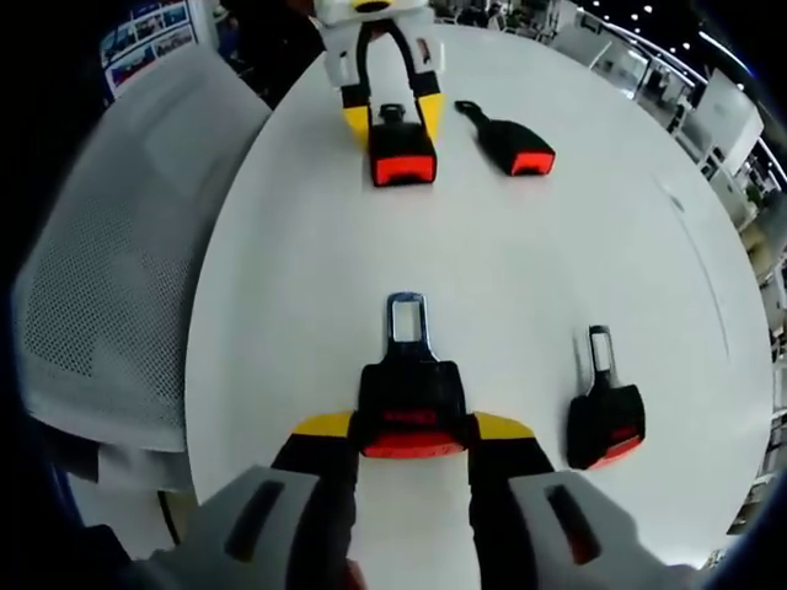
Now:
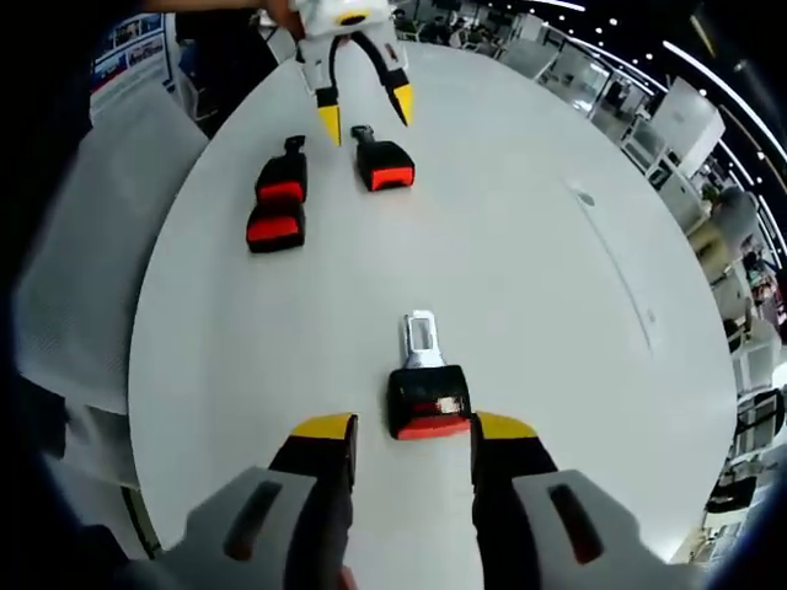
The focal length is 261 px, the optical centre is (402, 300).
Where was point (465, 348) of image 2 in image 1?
[622, 365]
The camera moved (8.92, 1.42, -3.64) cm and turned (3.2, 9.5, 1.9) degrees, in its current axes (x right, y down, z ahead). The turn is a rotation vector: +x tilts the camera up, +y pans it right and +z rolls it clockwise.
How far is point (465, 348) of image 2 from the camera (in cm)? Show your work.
In image 1: (622, 365)
Lens distortion: too large to triangulate
Depth by eye: about 19.3 cm
